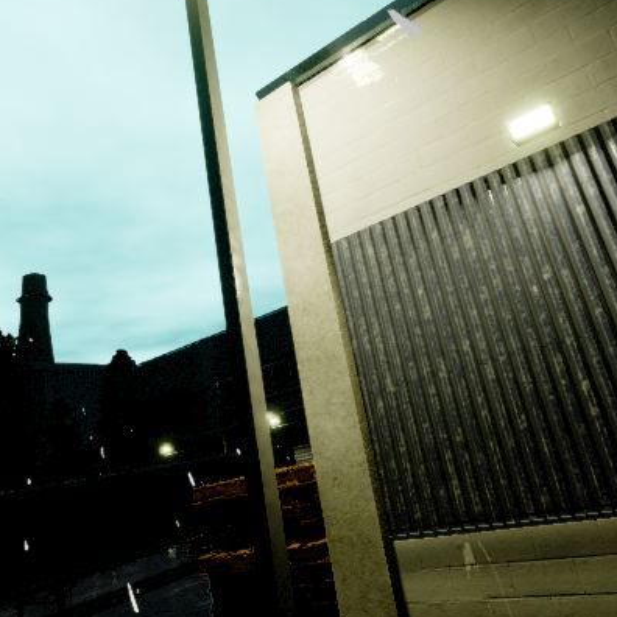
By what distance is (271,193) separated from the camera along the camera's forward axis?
6848 mm

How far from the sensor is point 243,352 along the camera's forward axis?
4.30 metres

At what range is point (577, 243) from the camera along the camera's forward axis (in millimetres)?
4653

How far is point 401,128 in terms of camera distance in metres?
5.98

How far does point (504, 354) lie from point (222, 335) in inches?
949

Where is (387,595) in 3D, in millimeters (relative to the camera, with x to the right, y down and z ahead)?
(817, 2893, 5211)

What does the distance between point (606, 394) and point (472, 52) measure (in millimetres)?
4036

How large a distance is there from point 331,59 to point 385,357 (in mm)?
4161

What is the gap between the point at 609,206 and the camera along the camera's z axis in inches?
178

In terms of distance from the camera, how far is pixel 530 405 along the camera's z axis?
15.6 ft

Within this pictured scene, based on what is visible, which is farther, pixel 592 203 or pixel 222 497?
pixel 222 497

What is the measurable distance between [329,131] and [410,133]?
4.07 feet

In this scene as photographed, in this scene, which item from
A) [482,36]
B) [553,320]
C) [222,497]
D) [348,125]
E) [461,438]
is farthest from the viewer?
[222,497]

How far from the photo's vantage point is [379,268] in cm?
593

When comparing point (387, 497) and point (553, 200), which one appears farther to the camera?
point (387, 497)

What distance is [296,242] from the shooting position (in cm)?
648

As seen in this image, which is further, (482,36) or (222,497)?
(222,497)

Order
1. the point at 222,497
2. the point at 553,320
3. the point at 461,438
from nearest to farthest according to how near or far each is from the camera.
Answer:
the point at 553,320 → the point at 461,438 → the point at 222,497

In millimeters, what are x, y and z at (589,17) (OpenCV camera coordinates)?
(2936, -3037, 4794)

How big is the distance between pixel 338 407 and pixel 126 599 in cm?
1405

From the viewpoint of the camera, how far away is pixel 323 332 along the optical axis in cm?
606

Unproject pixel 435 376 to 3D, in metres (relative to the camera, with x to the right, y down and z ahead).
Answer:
(1.39, 0.72, 5.36)

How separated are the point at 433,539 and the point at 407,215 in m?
3.52
